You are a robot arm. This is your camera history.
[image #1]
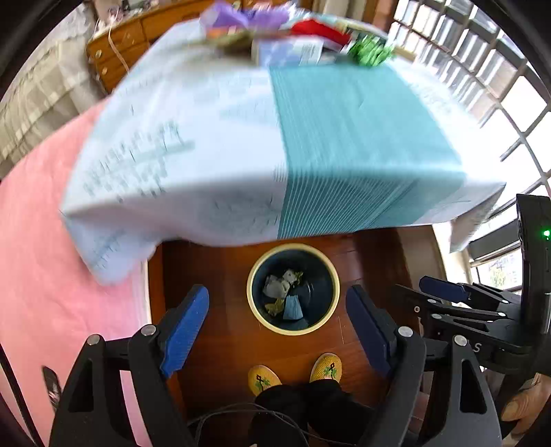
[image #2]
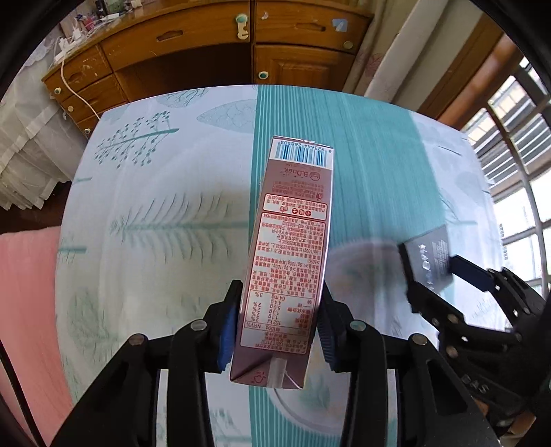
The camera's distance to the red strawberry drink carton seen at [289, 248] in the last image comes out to 9.5 centimeters.
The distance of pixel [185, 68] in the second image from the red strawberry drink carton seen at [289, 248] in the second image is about 81.1 centimeters.
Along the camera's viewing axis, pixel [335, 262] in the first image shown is 81.4 centimeters out.
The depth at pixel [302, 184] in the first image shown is 16.5 centimeters.
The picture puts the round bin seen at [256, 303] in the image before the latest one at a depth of 54.2 centimeters.
